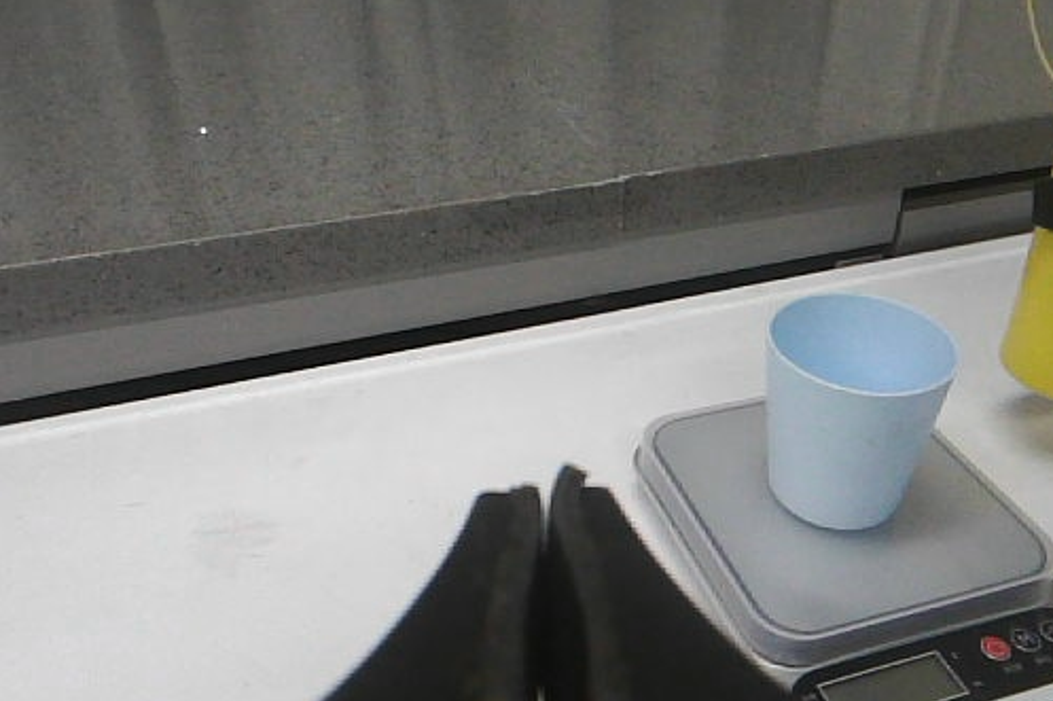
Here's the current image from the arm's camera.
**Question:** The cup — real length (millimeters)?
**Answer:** Somewhere around 102 millimeters.

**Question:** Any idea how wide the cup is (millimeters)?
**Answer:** Maybe 67 millimeters.

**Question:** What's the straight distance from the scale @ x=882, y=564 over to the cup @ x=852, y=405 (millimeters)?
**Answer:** Around 76 millimeters, point to point.

